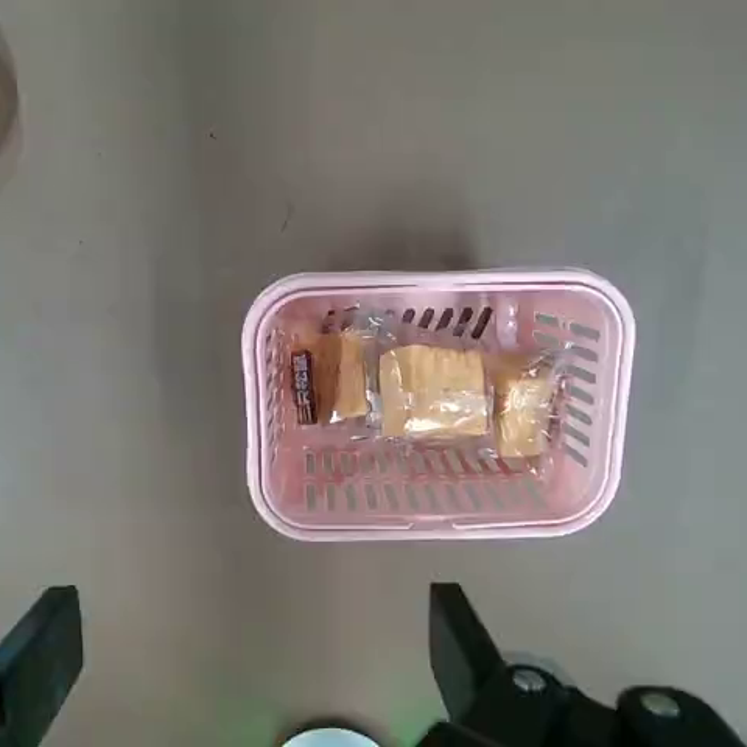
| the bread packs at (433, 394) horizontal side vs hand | Right |
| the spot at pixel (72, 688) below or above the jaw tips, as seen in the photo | Below |
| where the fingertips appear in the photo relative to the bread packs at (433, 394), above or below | Below |
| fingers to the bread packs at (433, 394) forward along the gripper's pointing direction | 31 cm |
